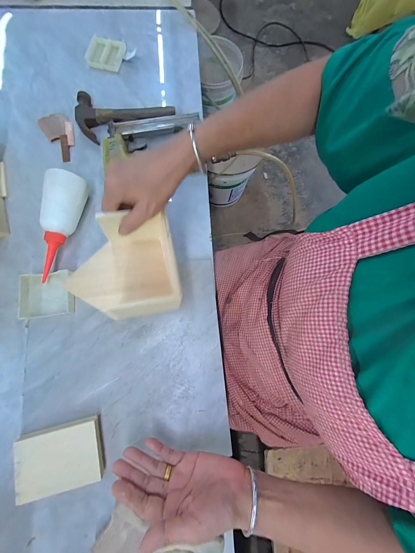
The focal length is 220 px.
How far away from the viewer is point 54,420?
327 mm

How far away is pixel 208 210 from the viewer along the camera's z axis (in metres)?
0.416

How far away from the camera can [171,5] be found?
0.516 m

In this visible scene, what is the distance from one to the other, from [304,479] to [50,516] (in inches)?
20.69

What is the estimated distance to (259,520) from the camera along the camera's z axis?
0.238 metres

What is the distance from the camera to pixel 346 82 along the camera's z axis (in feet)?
0.708

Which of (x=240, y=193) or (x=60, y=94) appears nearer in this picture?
(x=60, y=94)

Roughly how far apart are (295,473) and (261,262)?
1.733ft

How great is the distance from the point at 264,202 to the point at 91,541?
1.258 meters

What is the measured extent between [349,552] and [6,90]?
0.892 m

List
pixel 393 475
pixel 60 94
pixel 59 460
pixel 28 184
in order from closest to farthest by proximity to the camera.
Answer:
pixel 393 475
pixel 59 460
pixel 28 184
pixel 60 94

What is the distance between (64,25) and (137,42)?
6.78 inches

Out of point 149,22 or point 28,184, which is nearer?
point 28,184

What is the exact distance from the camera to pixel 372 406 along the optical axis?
178mm

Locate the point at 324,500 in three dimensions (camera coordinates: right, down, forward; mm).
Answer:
(133, 254, 251)

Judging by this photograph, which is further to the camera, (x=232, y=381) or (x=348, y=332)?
(x=232, y=381)

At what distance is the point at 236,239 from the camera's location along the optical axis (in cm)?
109.8

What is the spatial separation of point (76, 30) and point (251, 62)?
132.8 centimetres

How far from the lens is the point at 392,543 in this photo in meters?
0.223

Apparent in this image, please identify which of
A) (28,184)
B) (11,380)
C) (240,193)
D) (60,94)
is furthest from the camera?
(240,193)

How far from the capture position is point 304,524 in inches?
9.29

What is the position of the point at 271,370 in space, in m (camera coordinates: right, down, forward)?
(0.099, 0.144, 0.342)

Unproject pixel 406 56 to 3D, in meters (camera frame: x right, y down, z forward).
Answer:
(0.155, -0.171, 0.173)
